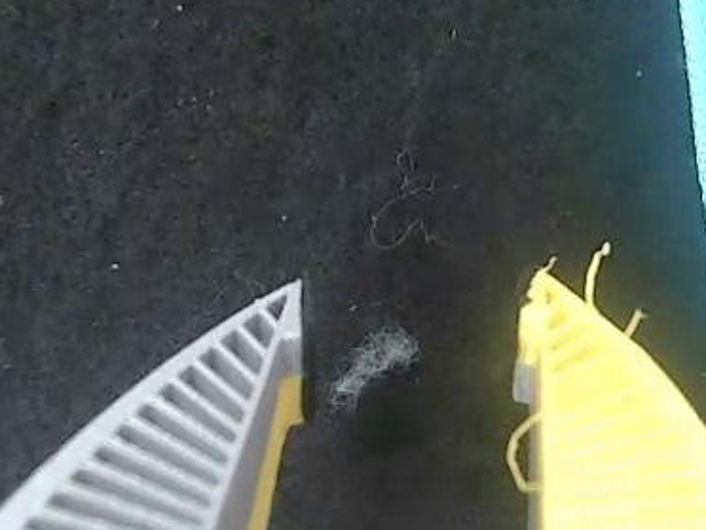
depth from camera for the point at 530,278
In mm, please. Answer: Relative to the camera, the point at 530,278 sits at a depth of 155 mm.
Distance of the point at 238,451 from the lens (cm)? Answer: The camera sees the point at 238,451 at a depth of 10 cm.
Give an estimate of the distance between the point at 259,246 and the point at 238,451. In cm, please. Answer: The distance separating the point at 259,246 and the point at 238,451 is roughly 6 cm.
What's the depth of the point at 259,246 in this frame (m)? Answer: In this image, the depth of the point at 259,246 is roughly 0.16 m.
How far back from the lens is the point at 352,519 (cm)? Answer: Along the camera's viewing axis, the point at 352,519 is 15 cm out.
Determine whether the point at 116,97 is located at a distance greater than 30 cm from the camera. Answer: No
